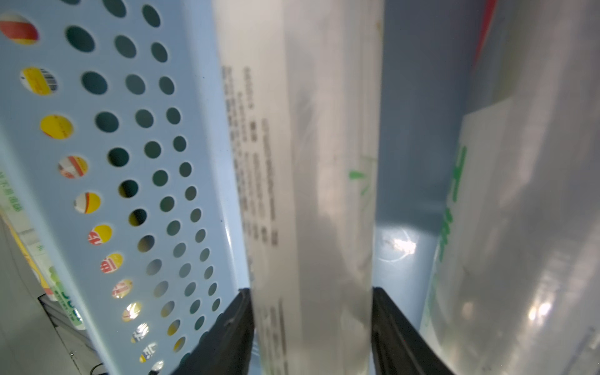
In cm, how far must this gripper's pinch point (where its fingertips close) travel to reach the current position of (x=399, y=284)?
6.3

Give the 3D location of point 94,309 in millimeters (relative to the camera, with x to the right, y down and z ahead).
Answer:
(-95, 53, 95)

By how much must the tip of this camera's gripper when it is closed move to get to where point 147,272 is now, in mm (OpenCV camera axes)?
(-89, -7, 17)

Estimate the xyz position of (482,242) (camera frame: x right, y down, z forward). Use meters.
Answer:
(0.060, 0.019, 0.072)

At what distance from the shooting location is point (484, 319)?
75mm

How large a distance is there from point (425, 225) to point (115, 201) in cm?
15.2

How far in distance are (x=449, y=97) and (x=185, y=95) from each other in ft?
0.431

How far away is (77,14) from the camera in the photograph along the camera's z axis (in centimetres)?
7.6

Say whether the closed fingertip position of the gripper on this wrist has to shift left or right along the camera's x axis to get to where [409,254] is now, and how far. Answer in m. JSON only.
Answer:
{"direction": "right", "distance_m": 0.055}

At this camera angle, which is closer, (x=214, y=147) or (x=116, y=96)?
(x=116, y=96)

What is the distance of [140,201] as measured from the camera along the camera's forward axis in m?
0.104

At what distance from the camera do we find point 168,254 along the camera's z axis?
0.395 ft

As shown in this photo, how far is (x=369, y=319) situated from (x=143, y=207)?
11.4 centimetres

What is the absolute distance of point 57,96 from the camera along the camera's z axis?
0.249 ft

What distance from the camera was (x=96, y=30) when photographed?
8.1cm

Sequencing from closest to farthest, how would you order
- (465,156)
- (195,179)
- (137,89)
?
(465,156), (137,89), (195,179)

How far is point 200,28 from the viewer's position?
4.54 inches

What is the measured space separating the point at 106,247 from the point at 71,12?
8.6 cm

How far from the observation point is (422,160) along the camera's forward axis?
0.104 metres

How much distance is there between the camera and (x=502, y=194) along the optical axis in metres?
0.065

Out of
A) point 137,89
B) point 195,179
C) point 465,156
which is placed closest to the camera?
point 465,156

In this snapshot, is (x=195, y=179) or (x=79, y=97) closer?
(x=79, y=97)

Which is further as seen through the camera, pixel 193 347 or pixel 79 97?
pixel 193 347

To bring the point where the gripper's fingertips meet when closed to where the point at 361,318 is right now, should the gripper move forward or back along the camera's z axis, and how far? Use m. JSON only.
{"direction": "back", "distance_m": 0.025}

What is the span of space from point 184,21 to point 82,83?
5.6 cm

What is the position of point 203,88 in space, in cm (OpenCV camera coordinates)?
(-6.0, -5.2, 12.5)
